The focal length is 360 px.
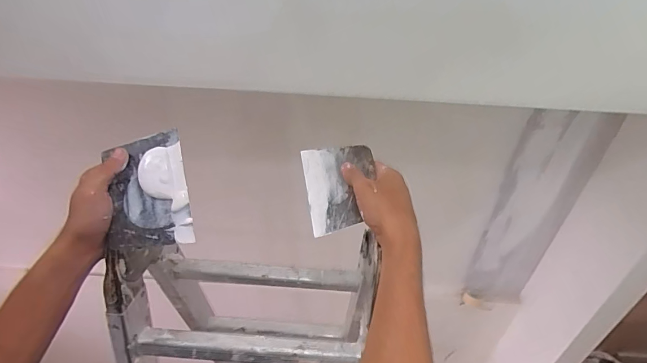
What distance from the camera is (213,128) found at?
119.4 centimetres

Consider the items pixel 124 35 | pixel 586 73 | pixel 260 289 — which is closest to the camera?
pixel 124 35

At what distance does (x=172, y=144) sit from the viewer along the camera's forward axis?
440mm

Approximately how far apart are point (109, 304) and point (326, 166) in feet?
1.035

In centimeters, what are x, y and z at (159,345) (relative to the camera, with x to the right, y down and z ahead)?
(-21.7, 21.7, 48.1)

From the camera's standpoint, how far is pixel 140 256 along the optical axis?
478 mm

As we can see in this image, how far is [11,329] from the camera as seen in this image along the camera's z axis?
1.165ft

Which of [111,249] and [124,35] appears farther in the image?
[124,35]

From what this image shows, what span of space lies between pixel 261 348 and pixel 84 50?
0.719 m

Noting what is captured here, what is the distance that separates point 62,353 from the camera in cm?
220.1

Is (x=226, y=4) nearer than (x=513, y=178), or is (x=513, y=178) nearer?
(x=226, y=4)

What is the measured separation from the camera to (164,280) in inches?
22.55

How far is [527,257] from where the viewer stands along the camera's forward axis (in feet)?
5.597

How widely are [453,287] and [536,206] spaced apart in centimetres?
54.8

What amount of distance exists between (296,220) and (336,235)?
19.5 cm

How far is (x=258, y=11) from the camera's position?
0.546 m

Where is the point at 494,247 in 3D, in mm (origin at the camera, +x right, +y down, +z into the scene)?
(777, 298, 1651)

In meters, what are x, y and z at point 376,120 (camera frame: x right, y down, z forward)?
(0.177, -0.205, 1.221)

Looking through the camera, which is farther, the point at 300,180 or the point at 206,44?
the point at 300,180

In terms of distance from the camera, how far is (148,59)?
0.782 meters

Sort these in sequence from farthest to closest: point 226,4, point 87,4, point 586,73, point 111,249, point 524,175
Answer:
1. point 524,175
2. point 586,73
3. point 87,4
4. point 226,4
5. point 111,249

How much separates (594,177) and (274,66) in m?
1.350

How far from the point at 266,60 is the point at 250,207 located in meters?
0.883
